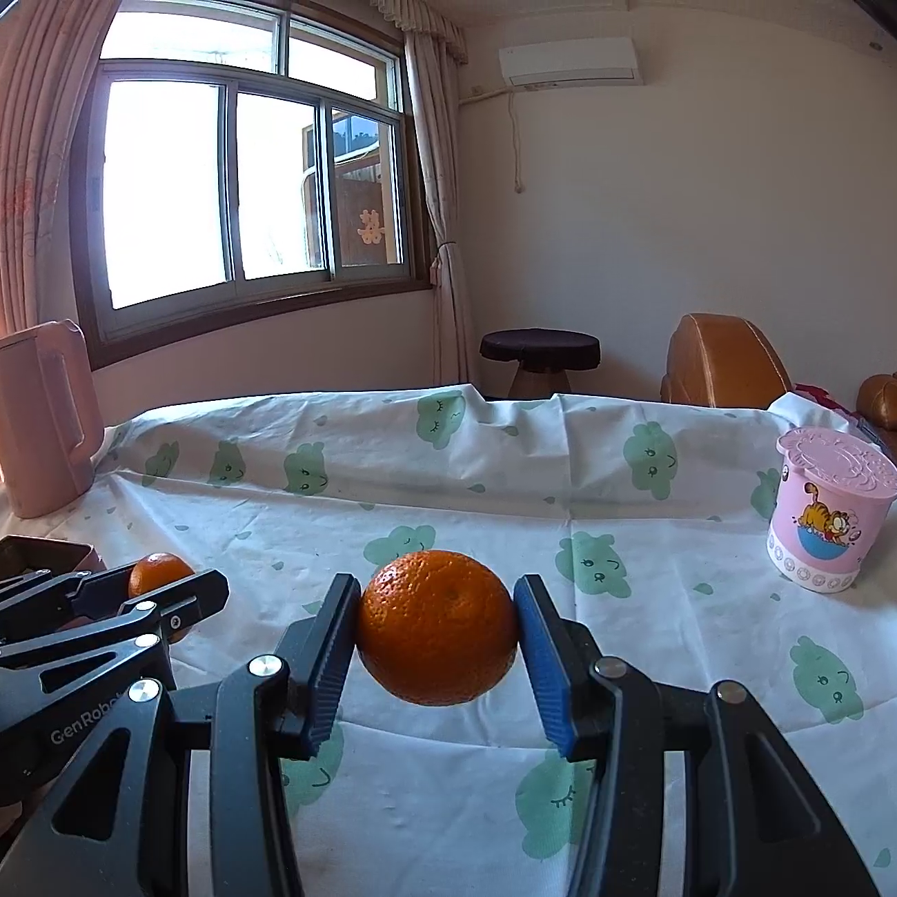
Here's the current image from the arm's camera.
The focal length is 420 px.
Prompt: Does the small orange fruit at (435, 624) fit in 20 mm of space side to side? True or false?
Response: False.

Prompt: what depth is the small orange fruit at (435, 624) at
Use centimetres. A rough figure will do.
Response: It's about 10 cm away.

